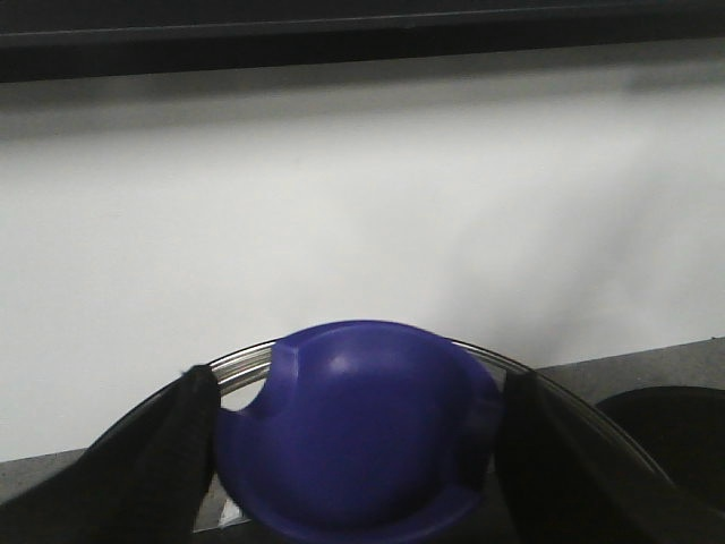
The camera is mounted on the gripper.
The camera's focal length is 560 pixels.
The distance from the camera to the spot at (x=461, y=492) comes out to 102 millimeters.
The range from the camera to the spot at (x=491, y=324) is 495 millimeters.
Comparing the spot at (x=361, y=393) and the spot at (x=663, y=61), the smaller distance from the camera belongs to the spot at (x=361, y=393).
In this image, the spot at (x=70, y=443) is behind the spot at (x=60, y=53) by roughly 187 millimeters.
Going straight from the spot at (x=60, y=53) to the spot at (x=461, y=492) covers 270 millimeters.
